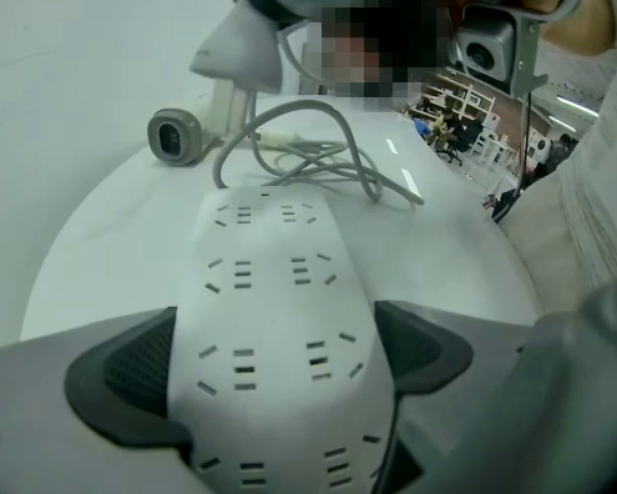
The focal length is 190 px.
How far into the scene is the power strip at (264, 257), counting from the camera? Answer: 0.10 metres
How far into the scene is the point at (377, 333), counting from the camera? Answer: 0.09 metres
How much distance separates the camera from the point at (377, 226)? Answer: 0.17 metres
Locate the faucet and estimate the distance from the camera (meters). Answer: not in the image
